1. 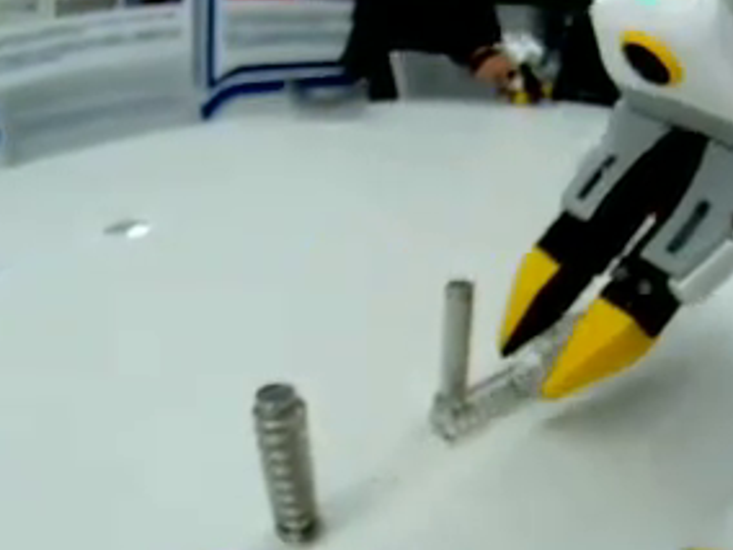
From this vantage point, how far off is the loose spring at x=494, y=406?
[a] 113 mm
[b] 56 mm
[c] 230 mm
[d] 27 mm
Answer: c
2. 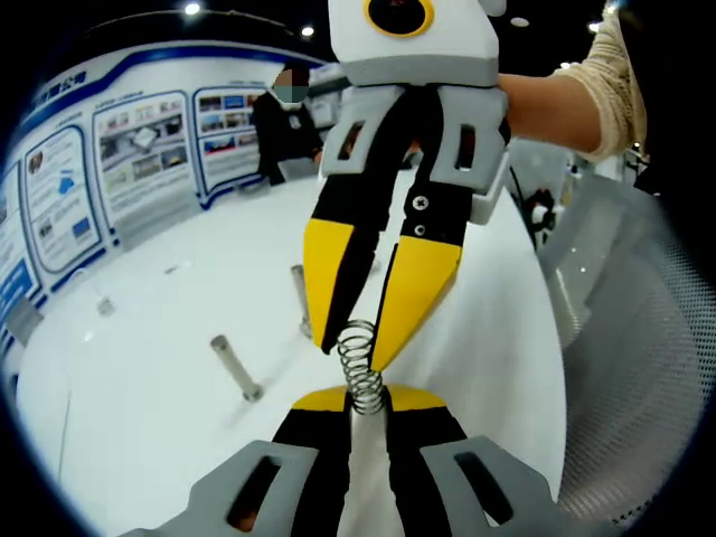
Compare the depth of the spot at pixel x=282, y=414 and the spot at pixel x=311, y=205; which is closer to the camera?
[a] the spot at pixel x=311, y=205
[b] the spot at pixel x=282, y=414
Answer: b
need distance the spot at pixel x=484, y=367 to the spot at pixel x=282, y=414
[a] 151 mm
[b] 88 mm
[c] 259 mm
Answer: a
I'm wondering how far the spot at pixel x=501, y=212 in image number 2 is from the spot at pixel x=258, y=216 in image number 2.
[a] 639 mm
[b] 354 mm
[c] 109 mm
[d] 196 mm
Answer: a
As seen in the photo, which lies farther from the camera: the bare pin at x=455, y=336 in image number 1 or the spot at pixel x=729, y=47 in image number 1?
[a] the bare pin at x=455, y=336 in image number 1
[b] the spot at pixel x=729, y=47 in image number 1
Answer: a
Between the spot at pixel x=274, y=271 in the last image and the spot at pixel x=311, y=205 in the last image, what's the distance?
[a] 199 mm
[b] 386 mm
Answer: b
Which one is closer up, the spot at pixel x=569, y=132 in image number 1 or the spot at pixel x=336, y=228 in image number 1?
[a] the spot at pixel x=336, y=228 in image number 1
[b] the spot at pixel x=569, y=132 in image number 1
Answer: a
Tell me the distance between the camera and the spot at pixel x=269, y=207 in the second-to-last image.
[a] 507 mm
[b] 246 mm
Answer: a
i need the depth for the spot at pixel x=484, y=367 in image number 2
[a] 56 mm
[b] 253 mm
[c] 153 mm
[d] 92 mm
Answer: c
